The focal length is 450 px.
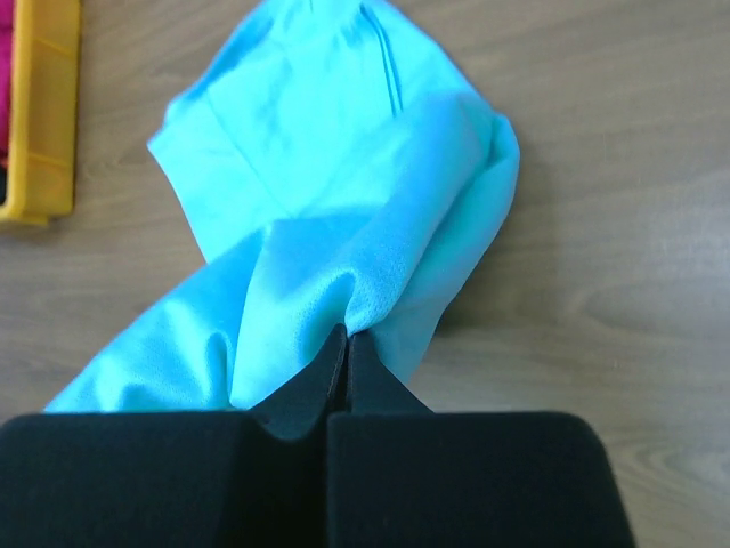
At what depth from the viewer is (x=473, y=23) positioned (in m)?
0.258

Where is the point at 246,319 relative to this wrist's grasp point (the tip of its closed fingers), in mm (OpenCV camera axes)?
(-41, -3, 26)

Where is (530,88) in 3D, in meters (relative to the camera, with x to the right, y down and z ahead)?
(0.088, -0.101, 0.239)

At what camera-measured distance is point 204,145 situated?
347mm

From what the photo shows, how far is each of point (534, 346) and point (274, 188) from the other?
199mm

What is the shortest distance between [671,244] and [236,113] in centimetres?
28.9

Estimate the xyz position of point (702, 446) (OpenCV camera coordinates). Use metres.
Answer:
(0.145, 0.074, 0.192)

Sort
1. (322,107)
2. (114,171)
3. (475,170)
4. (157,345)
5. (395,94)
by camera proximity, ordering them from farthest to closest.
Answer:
(114,171)
(322,107)
(395,94)
(475,170)
(157,345)

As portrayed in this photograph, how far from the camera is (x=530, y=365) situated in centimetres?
23.1

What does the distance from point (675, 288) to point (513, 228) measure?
79mm

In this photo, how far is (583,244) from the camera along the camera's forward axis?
0.221 metres

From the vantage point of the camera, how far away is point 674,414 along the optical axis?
0.649 feet

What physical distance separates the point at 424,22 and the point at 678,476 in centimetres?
27.8

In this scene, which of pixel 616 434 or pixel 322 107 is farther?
pixel 322 107

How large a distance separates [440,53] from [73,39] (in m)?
0.451

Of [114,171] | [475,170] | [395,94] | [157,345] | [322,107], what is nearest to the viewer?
[157,345]

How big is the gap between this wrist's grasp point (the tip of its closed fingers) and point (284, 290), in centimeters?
3.3

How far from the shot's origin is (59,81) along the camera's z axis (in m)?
0.470

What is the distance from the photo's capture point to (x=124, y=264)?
0.426m

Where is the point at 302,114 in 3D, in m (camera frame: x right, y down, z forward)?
(-0.045, -0.111, 0.307)

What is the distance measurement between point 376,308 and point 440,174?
0.078 m

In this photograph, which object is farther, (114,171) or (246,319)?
(114,171)

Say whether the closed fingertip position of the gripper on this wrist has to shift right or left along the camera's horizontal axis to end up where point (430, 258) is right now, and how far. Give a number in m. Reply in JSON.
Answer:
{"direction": "right", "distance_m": 0.032}

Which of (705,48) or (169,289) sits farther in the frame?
(169,289)

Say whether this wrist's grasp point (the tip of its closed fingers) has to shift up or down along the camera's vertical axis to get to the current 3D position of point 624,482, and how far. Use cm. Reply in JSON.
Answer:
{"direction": "down", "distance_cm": 7.6}

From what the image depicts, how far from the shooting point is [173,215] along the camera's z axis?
15.37 inches

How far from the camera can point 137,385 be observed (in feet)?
0.622
